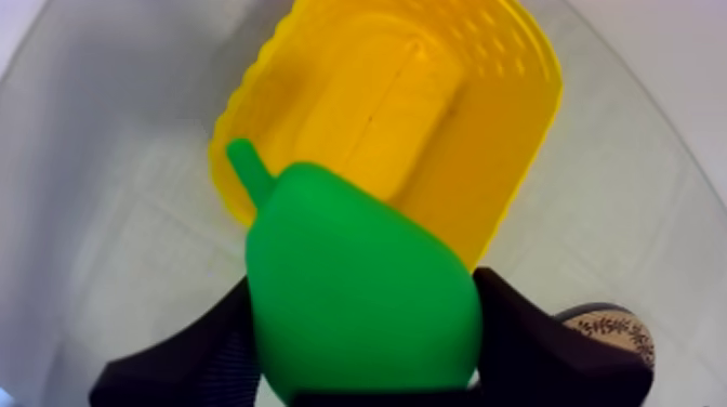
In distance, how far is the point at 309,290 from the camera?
0.353ft

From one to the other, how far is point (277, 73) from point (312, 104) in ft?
0.240

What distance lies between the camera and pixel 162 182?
13.26 inches

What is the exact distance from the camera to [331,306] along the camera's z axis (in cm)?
10.5

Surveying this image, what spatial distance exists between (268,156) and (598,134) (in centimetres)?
33.9

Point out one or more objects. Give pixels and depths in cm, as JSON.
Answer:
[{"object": "green pear", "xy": [357, 293], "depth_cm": 10.5}, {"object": "yellow basket", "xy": [432, 118], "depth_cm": 36.1}]

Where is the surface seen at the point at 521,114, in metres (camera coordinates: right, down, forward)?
(0.120, -0.070, 0.296)

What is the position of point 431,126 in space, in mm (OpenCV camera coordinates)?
(60, -71, 362)

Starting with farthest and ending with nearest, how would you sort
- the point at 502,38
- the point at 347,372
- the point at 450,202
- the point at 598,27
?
1. the point at 598,27
2. the point at 450,202
3. the point at 502,38
4. the point at 347,372

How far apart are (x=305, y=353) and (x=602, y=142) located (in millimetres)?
416

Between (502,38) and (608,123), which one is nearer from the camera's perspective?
(502,38)

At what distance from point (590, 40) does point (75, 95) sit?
522mm

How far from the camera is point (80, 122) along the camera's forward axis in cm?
31.6

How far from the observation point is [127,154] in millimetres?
328

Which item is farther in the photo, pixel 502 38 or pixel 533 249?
pixel 533 249

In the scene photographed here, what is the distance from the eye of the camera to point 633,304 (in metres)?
0.433

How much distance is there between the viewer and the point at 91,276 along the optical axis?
1.095ft

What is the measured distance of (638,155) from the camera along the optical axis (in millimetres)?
408
